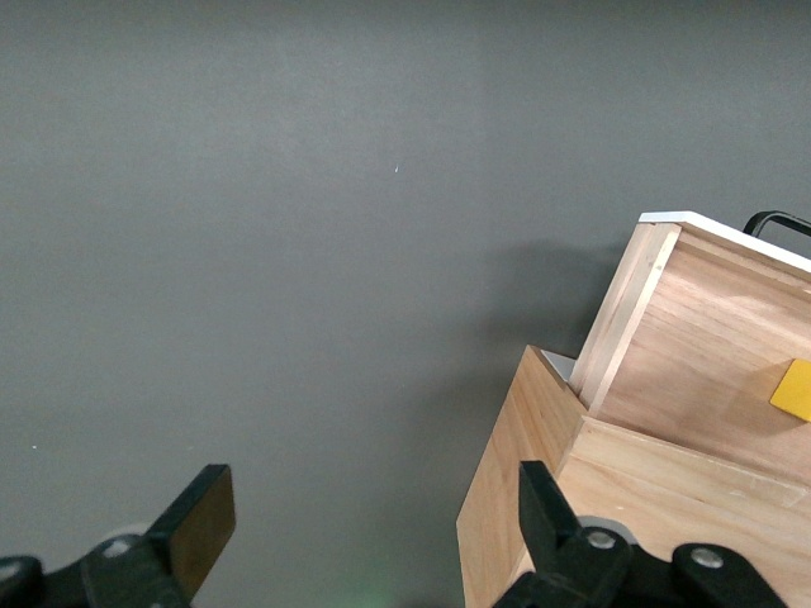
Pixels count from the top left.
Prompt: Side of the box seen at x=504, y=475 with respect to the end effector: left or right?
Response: Confirmed: right.

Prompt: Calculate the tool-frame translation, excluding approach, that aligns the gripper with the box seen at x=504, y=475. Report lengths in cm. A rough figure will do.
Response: Move 11 cm right and 14 cm down.

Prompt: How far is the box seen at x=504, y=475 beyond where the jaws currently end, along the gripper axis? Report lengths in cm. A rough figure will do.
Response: Looks like 34 cm.

